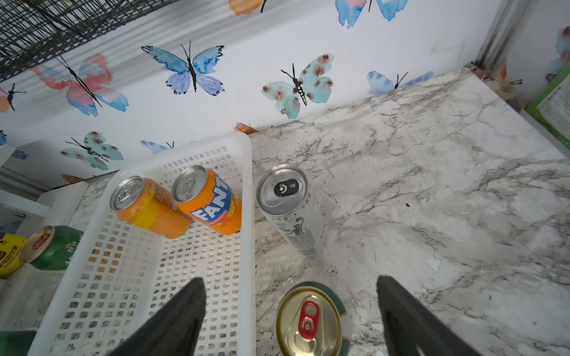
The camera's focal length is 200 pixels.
- If I exchange the positions of the blue logo located at (x=212, y=206) and the gold-top can located at (x=308, y=320), which way does the blue logo located at (x=212, y=206) travel in this photo, left or right?
- right
- Taking image rows numbered from the top, is the row of the gold-top can located at (x=308, y=320) minus the row of the blue logo located at (x=212, y=206) negative or positive?
- positive
- If this photo were printed on thin paper and held up to a light, would the blue logo located at (x=212, y=206) look to the right or left of the gold-top can located at (x=308, y=320) when seen from the front?
- left
- Which of the gold-top can located at (x=308, y=320) or the blue logo located at (x=212, y=206) would a wiper moving upward from the image's bottom border reach sooner?
- the gold-top can
- In the OpenGL convention, where the camera looks down the negative z axis, which object has the more negative z value, the gold-top can located at (x=308, y=320) or the blue logo located at (x=212, y=206)?
- the blue logo
